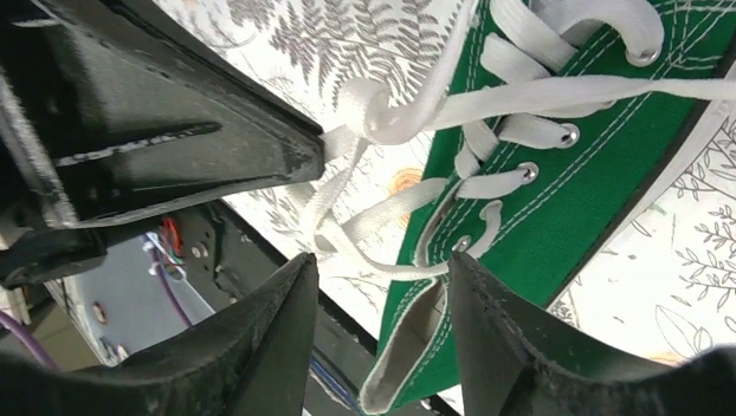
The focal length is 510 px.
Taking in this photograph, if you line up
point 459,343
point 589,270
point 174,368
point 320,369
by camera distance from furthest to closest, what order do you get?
point 320,369 > point 589,270 > point 459,343 > point 174,368

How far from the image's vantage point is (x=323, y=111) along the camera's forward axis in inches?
11.97

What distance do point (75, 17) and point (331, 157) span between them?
8.2 cm

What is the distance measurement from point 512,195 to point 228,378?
0.131m

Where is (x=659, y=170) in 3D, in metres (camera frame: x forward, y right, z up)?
(0.165, 0.097, 0.012)

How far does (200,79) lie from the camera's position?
6.03 inches

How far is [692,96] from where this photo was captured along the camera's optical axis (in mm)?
139

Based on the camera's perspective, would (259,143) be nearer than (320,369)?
Yes

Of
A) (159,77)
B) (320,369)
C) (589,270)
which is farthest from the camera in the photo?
(320,369)

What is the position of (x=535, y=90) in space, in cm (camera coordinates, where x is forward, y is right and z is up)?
(15.1, 5.0, 3.5)

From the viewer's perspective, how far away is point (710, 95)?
0.137 metres

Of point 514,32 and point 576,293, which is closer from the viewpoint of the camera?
point 514,32

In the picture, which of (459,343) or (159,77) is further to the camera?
(159,77)

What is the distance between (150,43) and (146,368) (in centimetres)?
11.2

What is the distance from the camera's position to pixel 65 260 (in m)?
0.401

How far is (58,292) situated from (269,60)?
0.843m

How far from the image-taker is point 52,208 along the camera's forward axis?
16.0cm

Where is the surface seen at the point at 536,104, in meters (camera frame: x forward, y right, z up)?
(0.152, 0.051, 0.031)

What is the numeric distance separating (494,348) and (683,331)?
156 millimetres

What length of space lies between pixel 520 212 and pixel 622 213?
0.117ft

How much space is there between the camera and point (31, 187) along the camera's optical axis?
156mm

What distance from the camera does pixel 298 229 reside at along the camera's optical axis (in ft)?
1.191

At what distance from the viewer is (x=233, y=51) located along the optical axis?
0.344 metres
